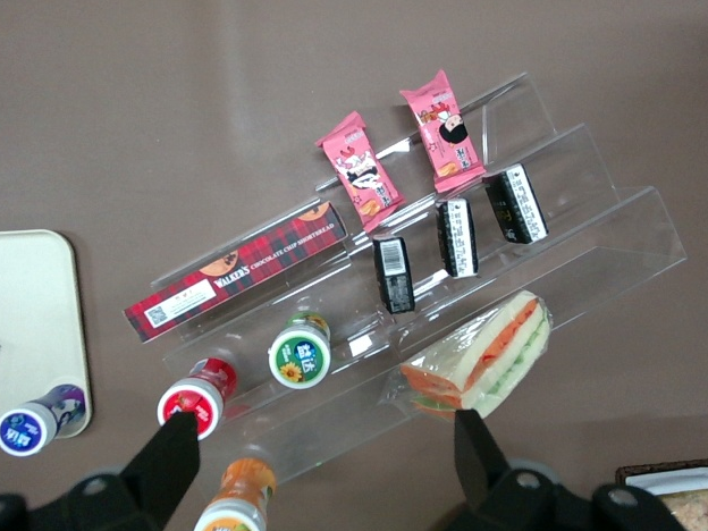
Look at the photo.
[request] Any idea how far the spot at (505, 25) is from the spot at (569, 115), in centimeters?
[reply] About 13.6 cm
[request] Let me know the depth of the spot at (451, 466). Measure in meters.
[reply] About 0.581 m
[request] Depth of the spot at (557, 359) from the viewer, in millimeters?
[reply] About 570 mm
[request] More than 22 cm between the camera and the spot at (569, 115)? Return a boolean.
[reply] True
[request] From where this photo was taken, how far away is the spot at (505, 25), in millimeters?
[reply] About 531 mm
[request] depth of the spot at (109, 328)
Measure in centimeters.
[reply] About 55.6 cm
